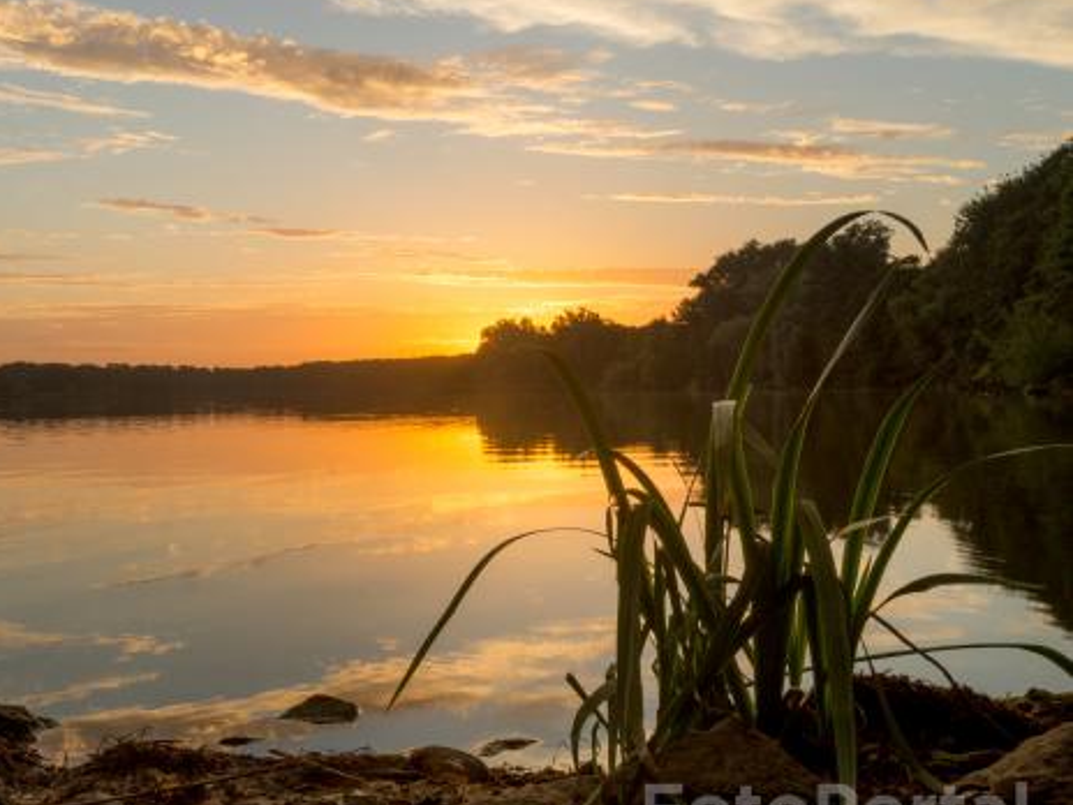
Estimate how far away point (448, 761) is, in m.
4.719
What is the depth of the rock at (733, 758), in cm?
250.2
